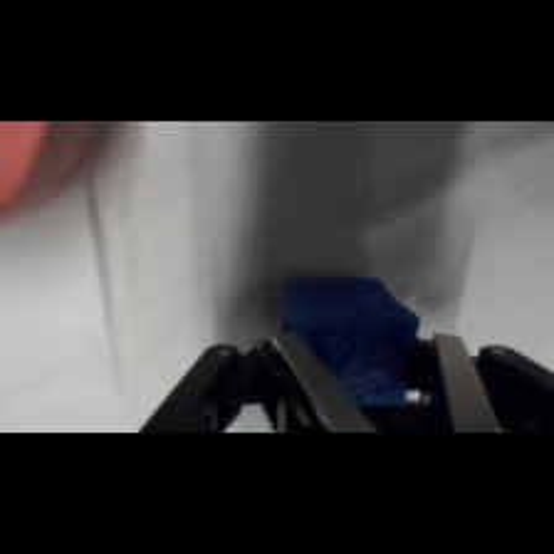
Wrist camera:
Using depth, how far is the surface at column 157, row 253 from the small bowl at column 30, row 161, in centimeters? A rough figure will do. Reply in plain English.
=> Straight-line distance, the surface at column 157, row 253 to the small bowl at column 30, row 161: 7 centimeters.
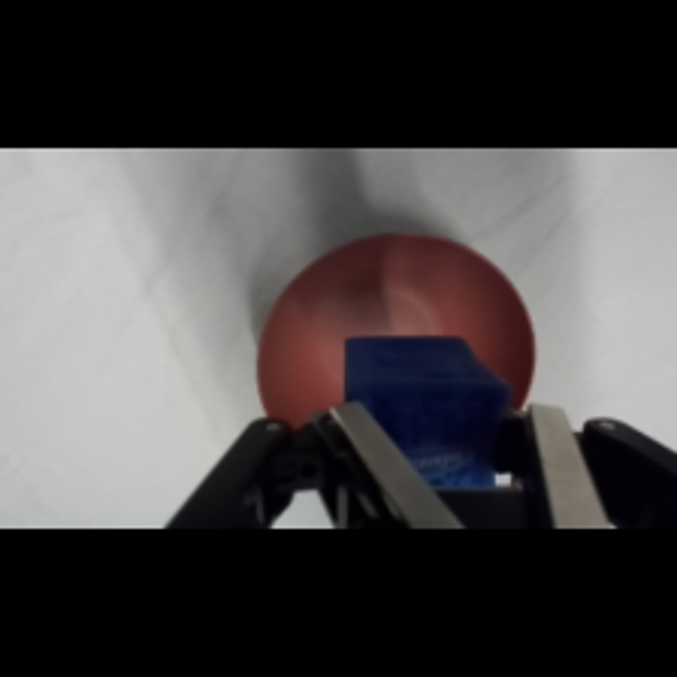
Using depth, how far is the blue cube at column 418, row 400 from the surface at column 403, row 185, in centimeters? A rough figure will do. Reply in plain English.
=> Straight-line distance, the blue cube at column 418, row 400 to the surface at column 403, row 185: 19 centimeters.
